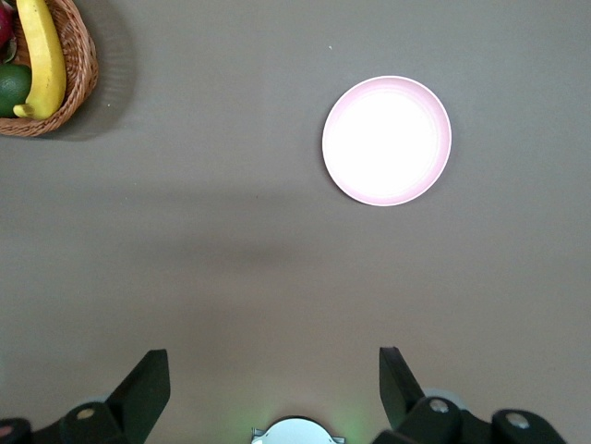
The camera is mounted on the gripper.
Compared with the banana at 42,55, is the spot at 77,202 farther from the camera? Write 1 for yes and 0 for no. -> 1
Is the gap between the camera and the spot at 391,277 smaller than 30 centimetres? Write 1 for yes and 0 for no. -> 0
Need depth of the pink plate at 386,140 from the camera. Report lengths in centimeters. Digits only. -> 56.2
Distance of the spot at 67,274 from the lens? Report lengths in centimeters. Digits only. -> 65.9
Between the pink plate at 386,140 and the banana at 42,55, what's the distance? Report lengths in centimeters. Digits only. -> 53.5
What's the depth of the spot at 461,277 in this frame? Report lengths in centimeters. Digits only. -> 60.8
Can you tell how far the spot at 171,331 is from the camera? Report lengths in centimeters. Digits only. -> 66.9
